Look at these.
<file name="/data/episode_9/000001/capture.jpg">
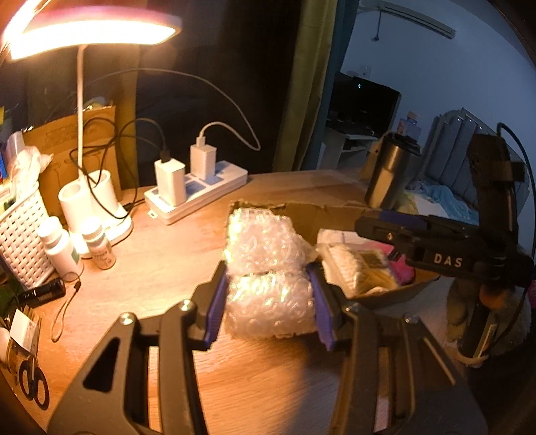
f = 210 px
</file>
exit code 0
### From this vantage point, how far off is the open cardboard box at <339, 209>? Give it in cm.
about 25.6 cm

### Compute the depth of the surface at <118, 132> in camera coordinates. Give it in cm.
about 29.9 cm

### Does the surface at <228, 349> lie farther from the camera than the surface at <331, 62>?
no

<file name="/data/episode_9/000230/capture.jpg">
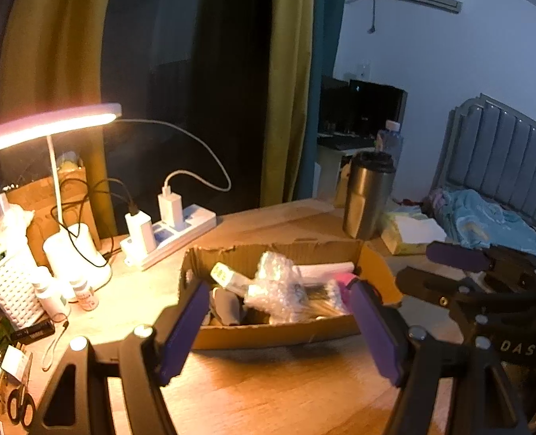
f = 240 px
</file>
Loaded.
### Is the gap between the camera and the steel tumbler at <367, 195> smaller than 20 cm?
no

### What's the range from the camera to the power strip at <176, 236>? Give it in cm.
about 40.4 cm

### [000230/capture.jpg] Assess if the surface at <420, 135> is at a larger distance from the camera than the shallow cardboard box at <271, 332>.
yes

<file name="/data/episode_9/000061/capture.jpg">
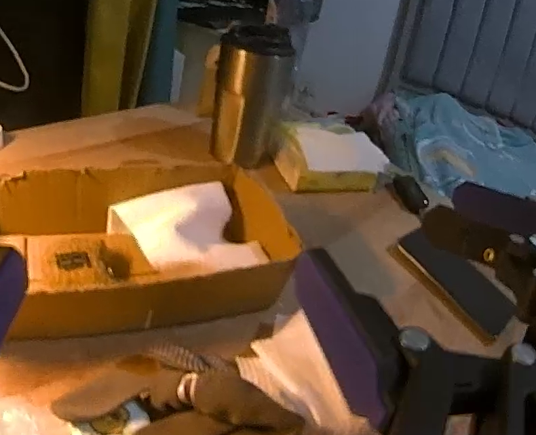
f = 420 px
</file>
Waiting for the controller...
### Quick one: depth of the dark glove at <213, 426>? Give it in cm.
about 21.6 cm

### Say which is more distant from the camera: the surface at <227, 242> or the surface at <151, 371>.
the surface at <227, 242>

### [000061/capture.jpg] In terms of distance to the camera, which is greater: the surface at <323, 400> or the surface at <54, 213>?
the surface at <54, 213>

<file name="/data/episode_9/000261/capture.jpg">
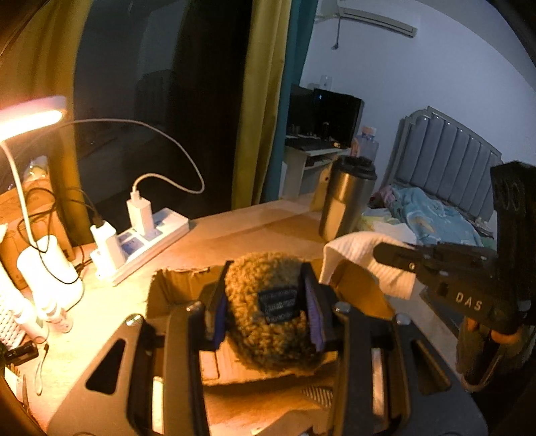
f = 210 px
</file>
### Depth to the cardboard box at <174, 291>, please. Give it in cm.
about 21.9 cm

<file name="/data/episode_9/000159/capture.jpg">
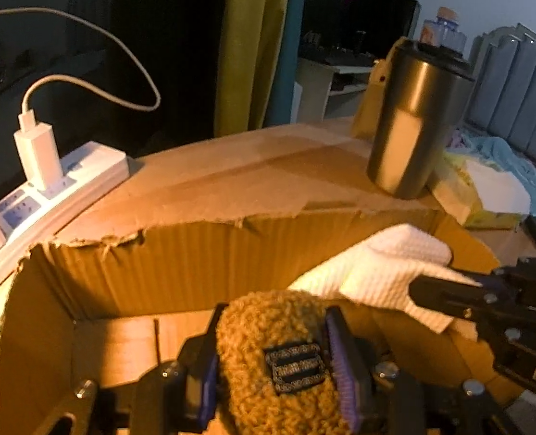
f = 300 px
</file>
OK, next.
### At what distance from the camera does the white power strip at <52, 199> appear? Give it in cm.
about 20.4 cm

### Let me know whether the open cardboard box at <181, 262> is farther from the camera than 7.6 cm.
yes

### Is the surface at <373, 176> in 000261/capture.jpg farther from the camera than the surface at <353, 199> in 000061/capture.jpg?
no

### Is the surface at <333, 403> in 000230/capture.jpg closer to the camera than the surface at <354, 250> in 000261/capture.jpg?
no

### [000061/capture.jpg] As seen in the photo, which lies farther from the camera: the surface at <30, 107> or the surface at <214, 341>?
the surface at <30, 107>

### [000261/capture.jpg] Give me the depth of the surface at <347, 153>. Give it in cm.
about 163.0 cm

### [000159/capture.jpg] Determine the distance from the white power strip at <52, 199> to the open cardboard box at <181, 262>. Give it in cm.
about 16.0 cm

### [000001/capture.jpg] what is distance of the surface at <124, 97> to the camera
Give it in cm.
about 26.7 cm

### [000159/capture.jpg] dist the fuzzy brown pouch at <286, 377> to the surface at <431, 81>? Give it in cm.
about 26.0 cm

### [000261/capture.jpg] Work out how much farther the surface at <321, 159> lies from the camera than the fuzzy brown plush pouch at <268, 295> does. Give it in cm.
about 135.5 cm

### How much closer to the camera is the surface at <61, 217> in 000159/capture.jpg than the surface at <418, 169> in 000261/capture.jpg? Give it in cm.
136.7 cm

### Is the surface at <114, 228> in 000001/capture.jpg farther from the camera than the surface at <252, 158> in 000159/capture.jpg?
no

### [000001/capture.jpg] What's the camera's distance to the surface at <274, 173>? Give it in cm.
about 46.0 cm

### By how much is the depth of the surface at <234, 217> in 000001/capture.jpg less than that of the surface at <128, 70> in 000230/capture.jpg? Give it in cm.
42.5 cm

